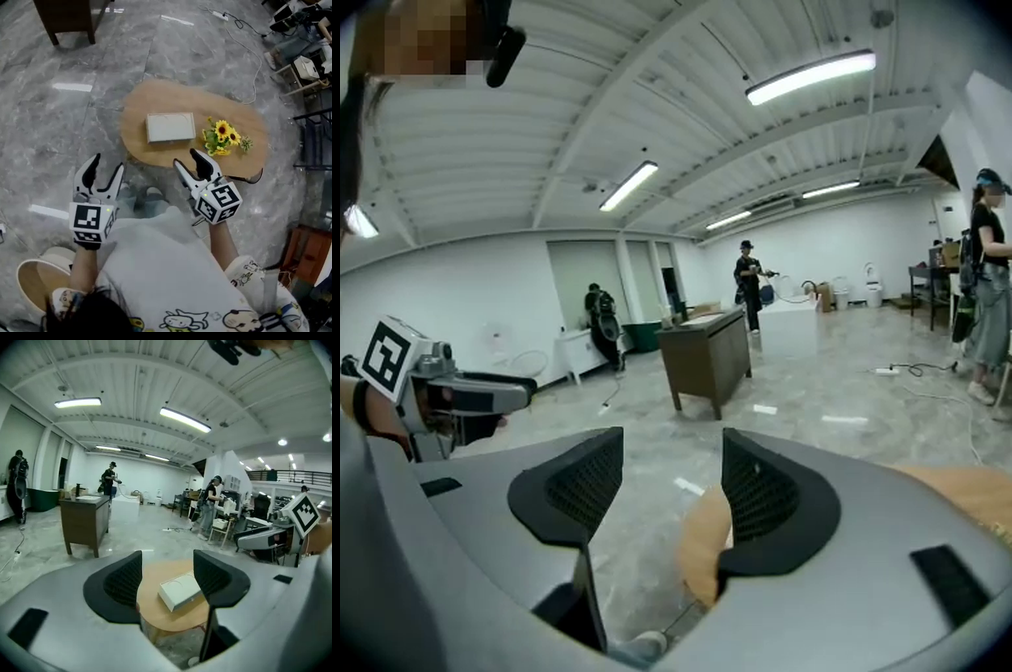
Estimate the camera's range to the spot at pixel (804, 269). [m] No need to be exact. roughly 4.5 metres
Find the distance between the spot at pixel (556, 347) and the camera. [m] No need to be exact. roughly 3.1 metres
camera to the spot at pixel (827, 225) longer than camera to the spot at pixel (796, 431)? yes
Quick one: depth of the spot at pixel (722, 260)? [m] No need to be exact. roughly 5.7 metres
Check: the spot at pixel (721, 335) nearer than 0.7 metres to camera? no
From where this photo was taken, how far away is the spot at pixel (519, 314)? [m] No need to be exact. roughly 2.6 metres
